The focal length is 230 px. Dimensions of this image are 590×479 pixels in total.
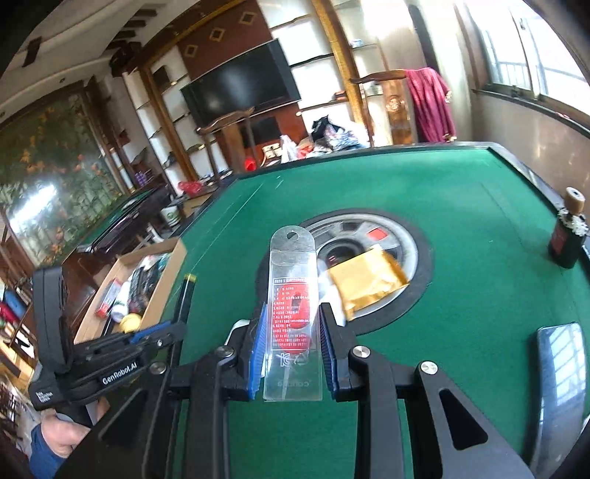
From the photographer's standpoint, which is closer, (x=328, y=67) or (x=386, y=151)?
(x=386, y=151)

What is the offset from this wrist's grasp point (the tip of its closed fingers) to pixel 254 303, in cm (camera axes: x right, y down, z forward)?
(-4.9, 2.9, 14.6)

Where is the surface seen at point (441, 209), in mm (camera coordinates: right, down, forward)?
(229, -62, 292)

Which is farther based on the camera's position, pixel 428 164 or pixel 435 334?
pixel 428 164

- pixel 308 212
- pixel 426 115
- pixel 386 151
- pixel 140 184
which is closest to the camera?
pixel 308 212

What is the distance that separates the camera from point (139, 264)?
1.096 feet

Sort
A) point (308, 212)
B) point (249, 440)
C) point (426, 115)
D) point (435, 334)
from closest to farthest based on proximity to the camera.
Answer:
point (249, 440) < point (435, 334) < point (308, 212) < point (426, 115)

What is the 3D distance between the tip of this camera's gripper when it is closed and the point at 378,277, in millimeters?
120

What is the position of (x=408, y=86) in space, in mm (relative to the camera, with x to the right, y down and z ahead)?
(589, -833, 821)

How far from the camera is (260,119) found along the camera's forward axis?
6.796 feet

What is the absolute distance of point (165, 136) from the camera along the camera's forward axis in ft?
7.864

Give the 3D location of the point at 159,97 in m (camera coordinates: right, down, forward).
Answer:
(-1.686, -1.935, 2.010)

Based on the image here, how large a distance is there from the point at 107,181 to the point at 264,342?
358.5cm

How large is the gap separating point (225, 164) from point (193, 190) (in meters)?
0.503

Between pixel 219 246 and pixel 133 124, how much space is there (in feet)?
11.462

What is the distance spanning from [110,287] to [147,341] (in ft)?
1.050

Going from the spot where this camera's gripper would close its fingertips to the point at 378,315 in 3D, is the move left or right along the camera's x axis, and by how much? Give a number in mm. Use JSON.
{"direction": "right", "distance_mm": 83}

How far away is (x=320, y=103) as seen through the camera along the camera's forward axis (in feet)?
6.059

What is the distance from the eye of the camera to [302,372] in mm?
94

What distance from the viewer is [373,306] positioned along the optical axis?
216mm

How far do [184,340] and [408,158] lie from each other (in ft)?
1.917

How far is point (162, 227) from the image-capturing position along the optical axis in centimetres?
276.1

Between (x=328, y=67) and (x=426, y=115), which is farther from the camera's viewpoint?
(x=328, y=67)

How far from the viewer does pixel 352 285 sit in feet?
0.706

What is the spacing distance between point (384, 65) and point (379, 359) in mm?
2190

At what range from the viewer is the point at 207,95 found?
187.6cm

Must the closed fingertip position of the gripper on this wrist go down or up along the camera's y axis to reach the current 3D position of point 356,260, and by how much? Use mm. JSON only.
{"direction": "up", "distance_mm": 25}
